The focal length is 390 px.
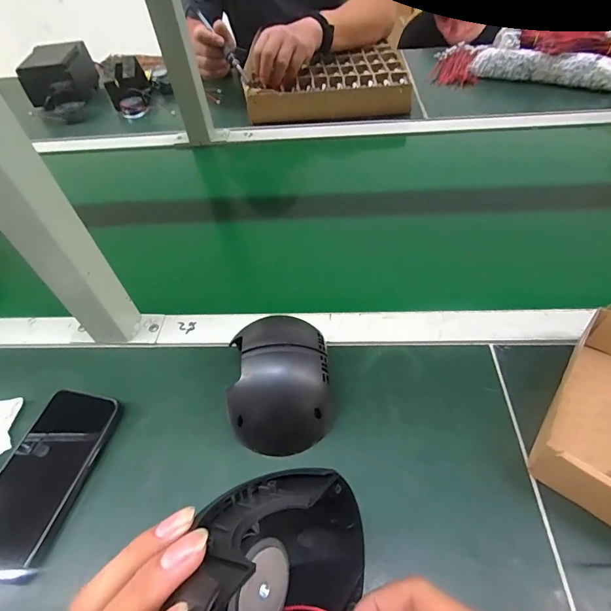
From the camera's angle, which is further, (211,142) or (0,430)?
(211,142)

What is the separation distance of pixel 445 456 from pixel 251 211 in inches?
24.94

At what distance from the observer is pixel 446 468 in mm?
314

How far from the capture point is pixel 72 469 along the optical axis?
331mm

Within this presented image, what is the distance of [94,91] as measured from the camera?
943 mm

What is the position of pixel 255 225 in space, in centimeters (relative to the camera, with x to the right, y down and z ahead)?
(-10.7, -17.2, 83.9)

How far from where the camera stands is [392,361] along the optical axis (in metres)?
0.389

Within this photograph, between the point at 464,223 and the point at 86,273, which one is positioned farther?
the point at 464,223

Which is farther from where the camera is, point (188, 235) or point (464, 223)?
point (464, 223)

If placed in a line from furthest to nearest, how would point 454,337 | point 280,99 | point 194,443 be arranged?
point 280,99, point 454,337, point 194,443

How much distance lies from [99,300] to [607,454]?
1.543 feet

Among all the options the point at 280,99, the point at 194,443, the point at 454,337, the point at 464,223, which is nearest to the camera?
the point at 194,443

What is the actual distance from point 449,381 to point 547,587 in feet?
0.528

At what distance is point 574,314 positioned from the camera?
40.2 centimetres

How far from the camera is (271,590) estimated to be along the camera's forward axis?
7.55 inches

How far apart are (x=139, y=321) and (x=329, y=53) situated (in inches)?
27.32

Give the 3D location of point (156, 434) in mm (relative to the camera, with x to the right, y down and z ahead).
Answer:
(-136, 118, 358)

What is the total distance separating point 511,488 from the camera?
0.306 m

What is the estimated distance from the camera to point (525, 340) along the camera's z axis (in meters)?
0.392

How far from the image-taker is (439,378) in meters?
0.371

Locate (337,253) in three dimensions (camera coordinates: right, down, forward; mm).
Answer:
(74, -122, 918)

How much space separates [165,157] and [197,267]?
0.701ft

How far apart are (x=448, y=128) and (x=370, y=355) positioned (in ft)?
1.776
